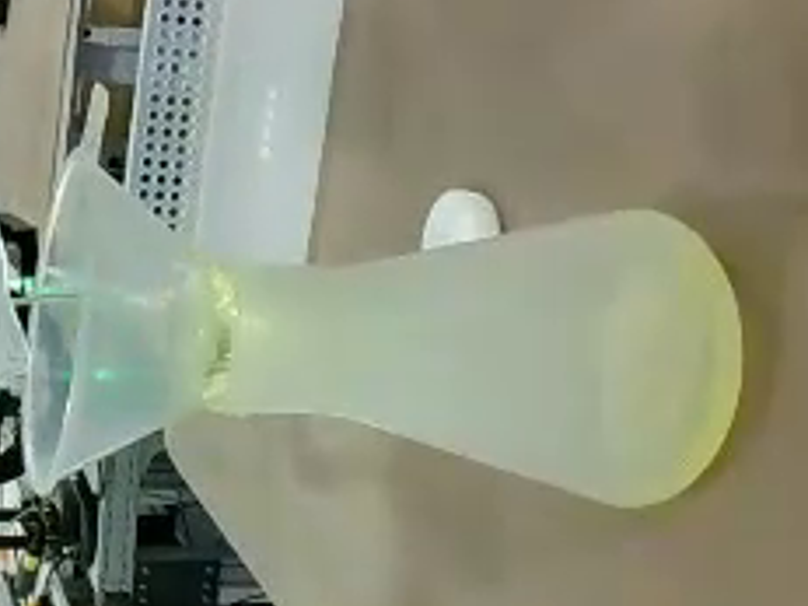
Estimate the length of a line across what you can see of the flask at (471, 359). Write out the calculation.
Real size ≈ 17.2 cm
Edge pixels: (204, 359), (743, 359)
Apparent size = 743 - 204 = 539 px
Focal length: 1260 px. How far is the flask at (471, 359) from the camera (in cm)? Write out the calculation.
Depth = focal length · real size / apparent size = 1260 · 17.2 / 539 = 40.2 cm
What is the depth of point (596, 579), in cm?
47.8
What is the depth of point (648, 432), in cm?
39.3
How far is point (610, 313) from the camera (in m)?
0.384
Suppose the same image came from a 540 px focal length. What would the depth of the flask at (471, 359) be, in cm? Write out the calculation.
Depth = focal length · real size / apparent size = 540 · 17.2 / 539 = 17.2 cm
